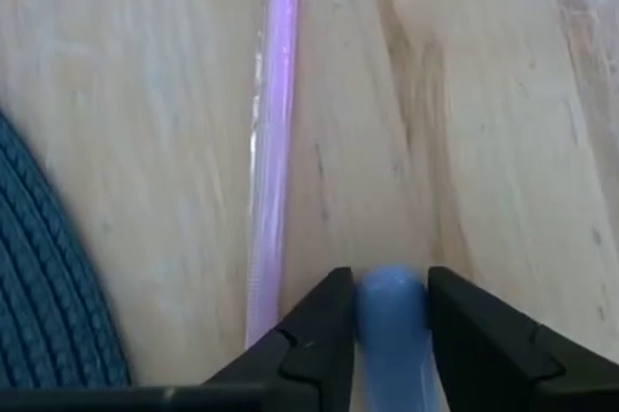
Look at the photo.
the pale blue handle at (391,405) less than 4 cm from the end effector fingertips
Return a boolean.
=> True
